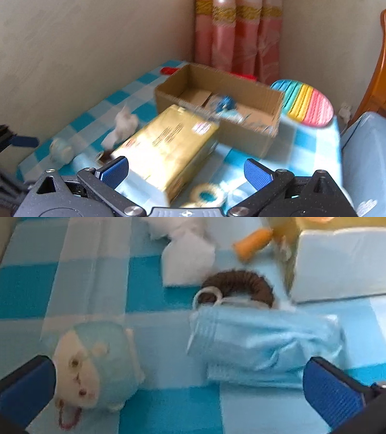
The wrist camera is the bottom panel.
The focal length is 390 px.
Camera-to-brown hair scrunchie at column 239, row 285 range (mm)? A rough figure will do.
255

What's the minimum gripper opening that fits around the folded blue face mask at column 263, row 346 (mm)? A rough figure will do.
42

